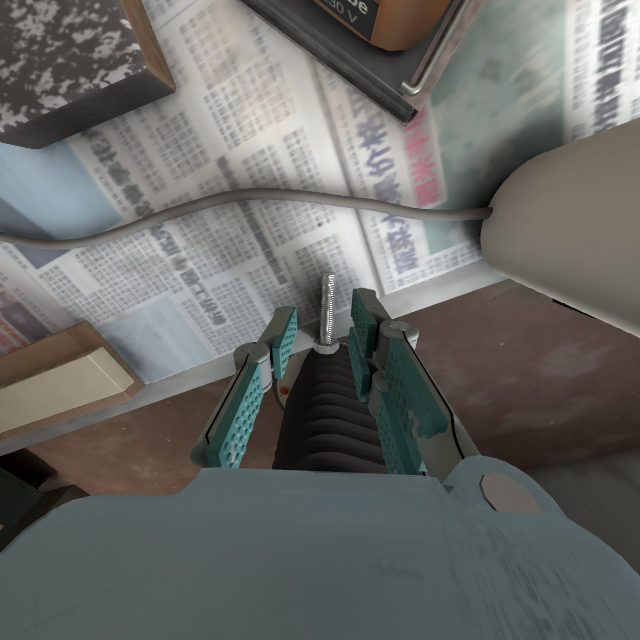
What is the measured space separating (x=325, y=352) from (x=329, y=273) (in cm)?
5.6

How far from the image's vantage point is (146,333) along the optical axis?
0.181 meters

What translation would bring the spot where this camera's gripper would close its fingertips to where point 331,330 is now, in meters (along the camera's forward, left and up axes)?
(0.032, -0.006, 0.000)

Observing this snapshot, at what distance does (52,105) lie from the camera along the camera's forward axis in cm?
10.2

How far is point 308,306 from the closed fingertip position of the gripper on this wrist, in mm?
41

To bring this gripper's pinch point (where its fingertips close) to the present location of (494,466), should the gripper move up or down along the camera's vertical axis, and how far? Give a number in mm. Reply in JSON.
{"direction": "down", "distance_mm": 18}

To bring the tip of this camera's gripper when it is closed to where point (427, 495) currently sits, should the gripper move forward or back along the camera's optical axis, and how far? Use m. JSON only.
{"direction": "back", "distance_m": 0.093}

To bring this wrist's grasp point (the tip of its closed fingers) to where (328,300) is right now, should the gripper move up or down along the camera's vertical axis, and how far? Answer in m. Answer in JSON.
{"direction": "up", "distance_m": 0.021}

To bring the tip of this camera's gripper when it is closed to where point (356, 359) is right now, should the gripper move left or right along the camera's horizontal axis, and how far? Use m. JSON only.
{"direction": "right", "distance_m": 0.018}

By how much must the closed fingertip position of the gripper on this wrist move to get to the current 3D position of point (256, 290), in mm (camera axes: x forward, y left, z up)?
(32, 47, 29)

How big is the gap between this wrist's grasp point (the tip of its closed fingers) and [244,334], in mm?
78

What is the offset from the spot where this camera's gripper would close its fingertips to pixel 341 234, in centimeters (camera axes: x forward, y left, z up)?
(1.4, -1.2, 6.2)

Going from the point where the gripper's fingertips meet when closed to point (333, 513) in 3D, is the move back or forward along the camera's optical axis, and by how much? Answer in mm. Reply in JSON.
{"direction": "back", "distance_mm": 98}

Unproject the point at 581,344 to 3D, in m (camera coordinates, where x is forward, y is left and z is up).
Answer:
(1.070, -1.234, -0.116)

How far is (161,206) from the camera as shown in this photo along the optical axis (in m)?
0.140

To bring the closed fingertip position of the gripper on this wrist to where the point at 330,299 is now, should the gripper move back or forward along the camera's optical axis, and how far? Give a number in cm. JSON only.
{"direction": "forward", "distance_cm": 2.2}

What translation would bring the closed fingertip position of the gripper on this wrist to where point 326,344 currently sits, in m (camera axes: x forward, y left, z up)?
(0.033, -0.003, -0.010)

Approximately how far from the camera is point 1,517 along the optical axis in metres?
1.382
